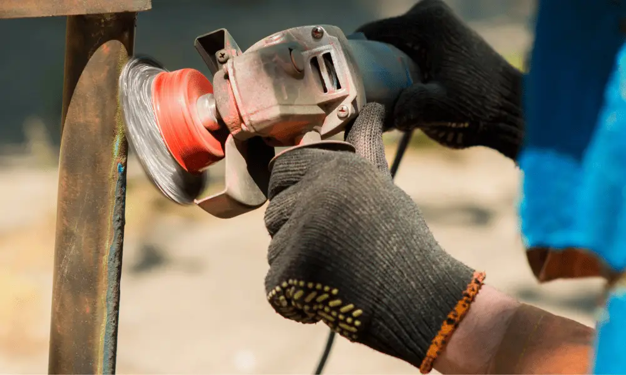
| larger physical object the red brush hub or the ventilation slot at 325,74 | the red brush hub |
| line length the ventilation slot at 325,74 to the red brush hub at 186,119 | 0.091 metres |
